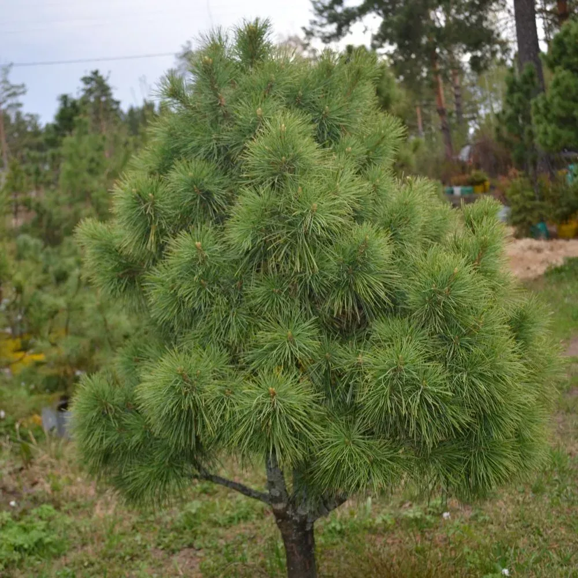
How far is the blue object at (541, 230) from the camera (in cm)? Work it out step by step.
Edge pixels: (531, 231), (549, 231)
Actual span ~ 29.4 cm
Span in the image = 549 - 531 = 18 px
Focal length ~ 630 px
Distance from the camera = focal length * actual span / span in the image = 630 * 29.4 / 18 = 1029.0 cm
